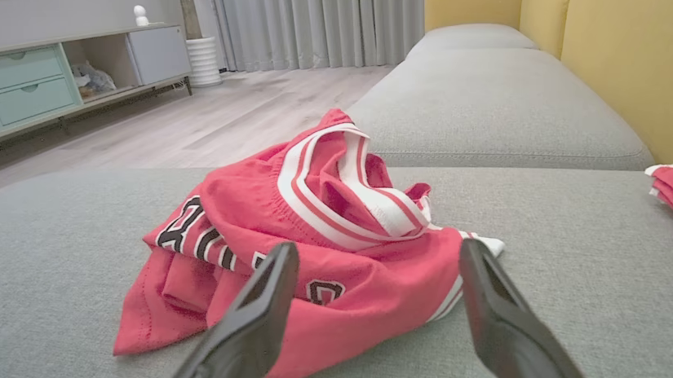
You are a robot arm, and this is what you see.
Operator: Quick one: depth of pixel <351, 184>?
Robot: 24.1 centimeters.
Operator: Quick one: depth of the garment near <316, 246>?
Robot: 20.9 centimeters.
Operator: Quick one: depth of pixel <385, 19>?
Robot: 350.6 centimeters.
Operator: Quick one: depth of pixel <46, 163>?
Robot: 193.3 centimeters.
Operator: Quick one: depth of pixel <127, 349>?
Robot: 22.7 centimeters.
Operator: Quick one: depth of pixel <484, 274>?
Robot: 8.8 centimeters.
